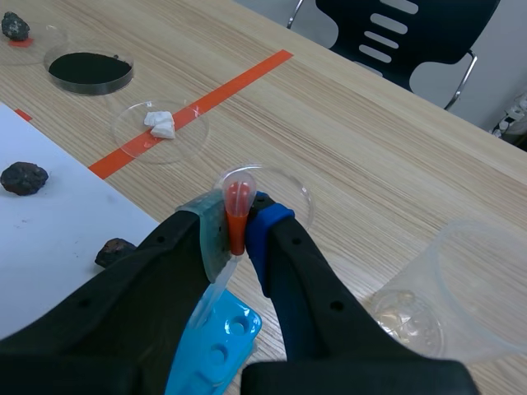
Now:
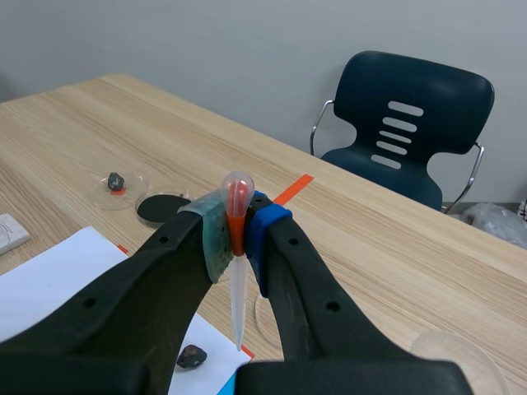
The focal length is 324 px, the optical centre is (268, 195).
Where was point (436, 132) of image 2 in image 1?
[428, 35]
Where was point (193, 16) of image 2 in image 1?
out of view
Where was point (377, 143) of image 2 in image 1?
[360, 47]
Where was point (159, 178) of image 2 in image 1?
[84, 33]
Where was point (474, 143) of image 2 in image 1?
[468, 51]
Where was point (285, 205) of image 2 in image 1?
[255, 82]
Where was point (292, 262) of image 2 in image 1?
on the gripper
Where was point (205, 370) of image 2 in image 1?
hidden
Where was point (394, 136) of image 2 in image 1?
[381, 38]
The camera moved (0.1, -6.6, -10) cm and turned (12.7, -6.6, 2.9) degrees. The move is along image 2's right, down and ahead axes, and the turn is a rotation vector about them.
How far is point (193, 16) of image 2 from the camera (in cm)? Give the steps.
Match in image 1: out of view, so can't triangulate
Estimated depth ≈ 99.2 cm
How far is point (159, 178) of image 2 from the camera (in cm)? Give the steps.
Match in image 1: (84, 33)
Lens distortion: small
Corrected for the turn = (84, 33) rotated by (-12.7, 6.6, -2.9) degrees = (137, 128)
Shift in y = 128 - 178 = -50 px
Pixels from centre = 128 - 195 = -67 px
Depth = (focal length * move down - pixels from centre * move ahead) / shift = (324 * (-6.6) - (-67) * (-10)) / (-50) = (-2138.4 - 670) / (-50) = -2808.4 / (-50) = 56.2 cm
